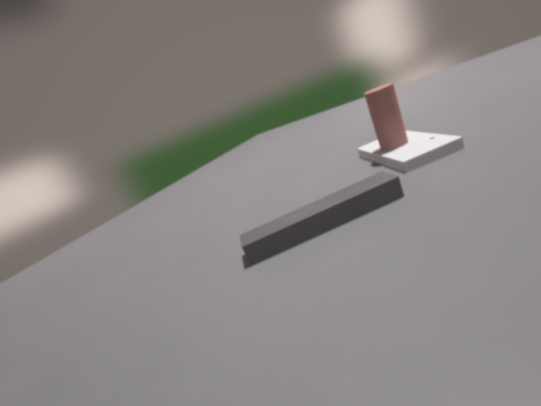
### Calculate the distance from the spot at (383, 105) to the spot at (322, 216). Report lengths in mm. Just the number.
154

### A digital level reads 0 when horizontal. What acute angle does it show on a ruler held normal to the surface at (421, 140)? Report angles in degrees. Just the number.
90

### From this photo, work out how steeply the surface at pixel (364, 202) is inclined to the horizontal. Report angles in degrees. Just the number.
90

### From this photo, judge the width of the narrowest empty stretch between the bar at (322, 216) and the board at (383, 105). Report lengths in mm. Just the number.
34

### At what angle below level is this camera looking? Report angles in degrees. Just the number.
17

